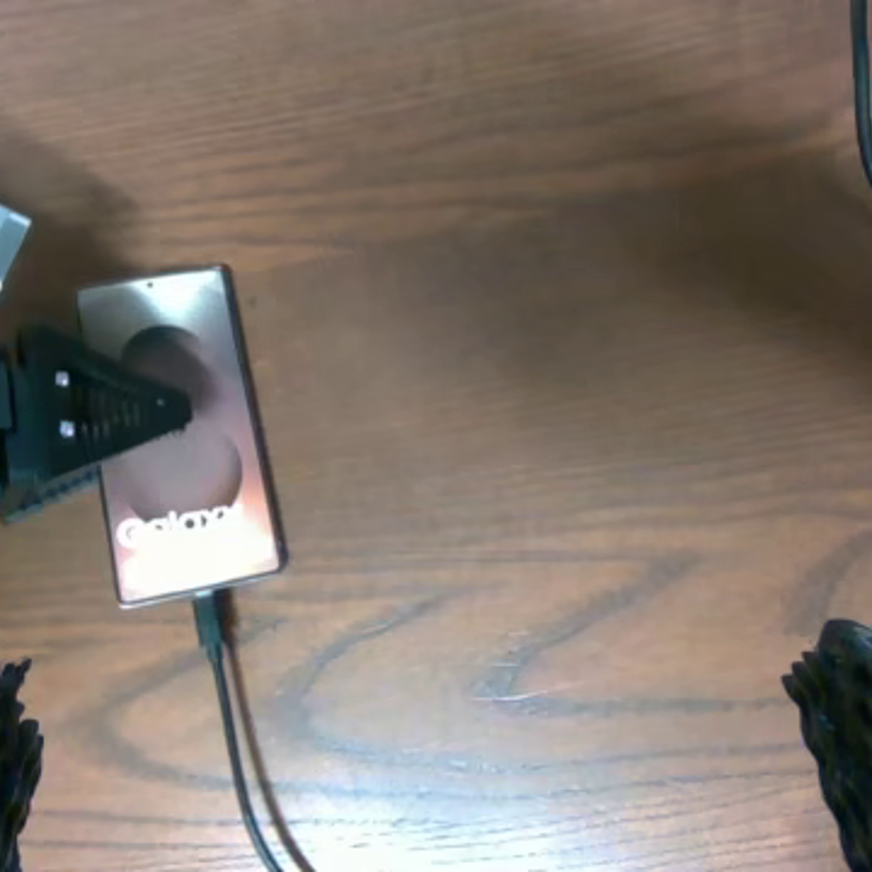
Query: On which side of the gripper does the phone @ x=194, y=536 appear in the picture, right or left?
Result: left
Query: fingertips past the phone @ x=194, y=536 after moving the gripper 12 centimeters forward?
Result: No
